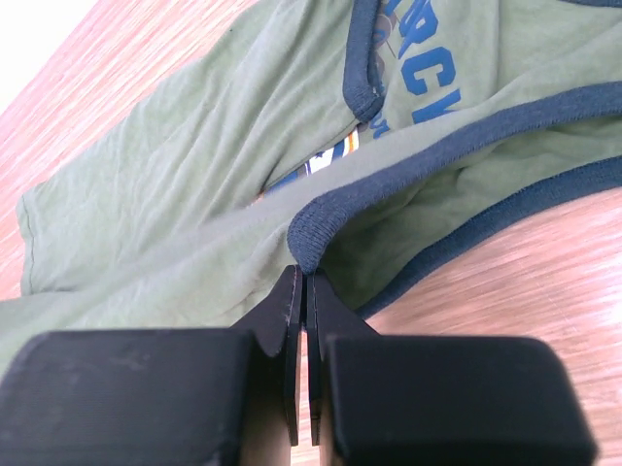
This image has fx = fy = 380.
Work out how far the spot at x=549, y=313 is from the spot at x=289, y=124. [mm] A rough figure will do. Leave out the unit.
190

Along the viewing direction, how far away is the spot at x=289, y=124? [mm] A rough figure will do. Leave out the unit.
263

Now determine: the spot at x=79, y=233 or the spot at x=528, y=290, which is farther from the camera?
spot at x=79, y=233

